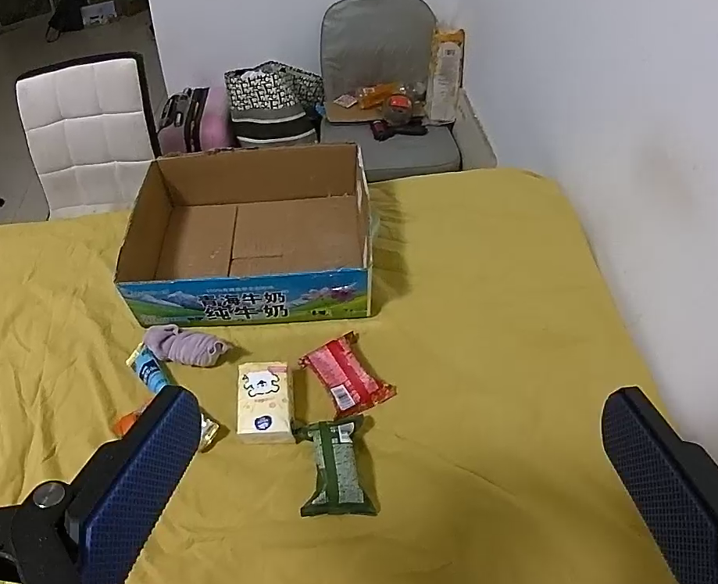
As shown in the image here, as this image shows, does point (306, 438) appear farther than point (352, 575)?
Yes

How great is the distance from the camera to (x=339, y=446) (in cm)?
52.3

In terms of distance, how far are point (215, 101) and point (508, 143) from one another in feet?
3.11

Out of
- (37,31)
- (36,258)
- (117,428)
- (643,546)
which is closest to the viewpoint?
(643,546)

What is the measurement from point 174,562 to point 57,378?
1.036 ft

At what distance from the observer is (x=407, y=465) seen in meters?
0.54

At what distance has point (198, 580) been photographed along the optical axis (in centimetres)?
45.1

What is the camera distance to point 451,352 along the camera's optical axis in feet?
2.03

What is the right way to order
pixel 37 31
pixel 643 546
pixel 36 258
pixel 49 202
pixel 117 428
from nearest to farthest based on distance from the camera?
pixel 643 546 → pixel 117 428 → pixel 36 258 → pixel 49 202 → pixel 37 31

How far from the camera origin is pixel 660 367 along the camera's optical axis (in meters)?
0.55

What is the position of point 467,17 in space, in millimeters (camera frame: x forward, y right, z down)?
(1230, 310, -806)

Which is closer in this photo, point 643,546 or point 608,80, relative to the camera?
point 643,546

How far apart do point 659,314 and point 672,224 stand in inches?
4.86

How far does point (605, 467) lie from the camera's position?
49.9cm

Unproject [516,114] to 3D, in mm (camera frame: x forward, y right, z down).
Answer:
(978, 346, -391)

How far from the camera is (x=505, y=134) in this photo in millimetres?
1069

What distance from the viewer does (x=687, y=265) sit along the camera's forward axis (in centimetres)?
48.3

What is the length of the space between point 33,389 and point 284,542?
424 mm

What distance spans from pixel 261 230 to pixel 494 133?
692 millimetres

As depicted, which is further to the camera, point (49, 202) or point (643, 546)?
point (49, 202)

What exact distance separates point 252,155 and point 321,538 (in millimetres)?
555

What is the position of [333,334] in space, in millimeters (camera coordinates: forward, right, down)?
(651, -34, 57)

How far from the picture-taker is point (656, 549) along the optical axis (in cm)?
44.0
